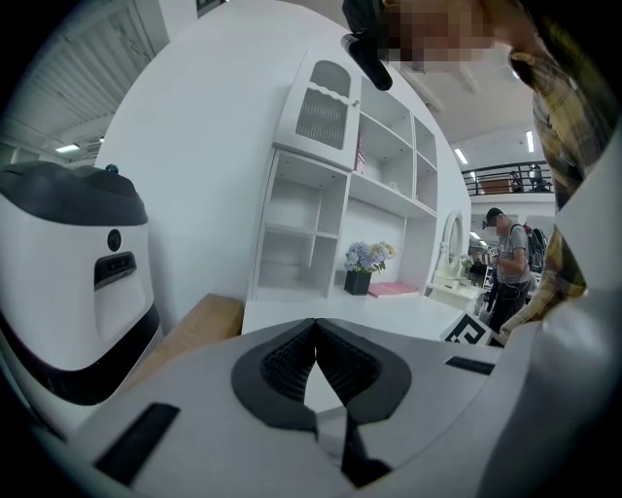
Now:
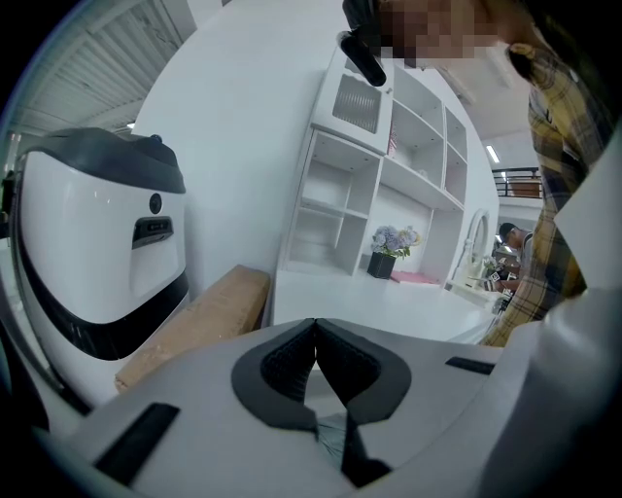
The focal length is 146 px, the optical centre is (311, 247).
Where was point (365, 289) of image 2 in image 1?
[343, 308]
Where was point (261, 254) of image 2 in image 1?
[233, 280]
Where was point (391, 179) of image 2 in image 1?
[360, 193]
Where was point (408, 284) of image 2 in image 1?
[387, 297]
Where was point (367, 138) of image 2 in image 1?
[333, 155]
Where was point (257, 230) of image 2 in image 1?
[225, 255]
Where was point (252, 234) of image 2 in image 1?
[221, 261]
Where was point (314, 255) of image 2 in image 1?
[286, 277]
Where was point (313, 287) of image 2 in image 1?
[284, 318]
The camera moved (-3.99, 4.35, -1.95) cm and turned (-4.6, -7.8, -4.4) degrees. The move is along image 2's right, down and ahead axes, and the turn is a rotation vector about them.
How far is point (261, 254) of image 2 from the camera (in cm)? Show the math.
Same point in image 1: (233, 280)
Lens distortion: too large to triangulate
Depth by eye ≈ 69.4 cm
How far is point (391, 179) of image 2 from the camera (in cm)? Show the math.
Same point in image 1: (360, 193)
Lens distortion: too large to triangulate
Depth by eye ≈ 65.5 cm
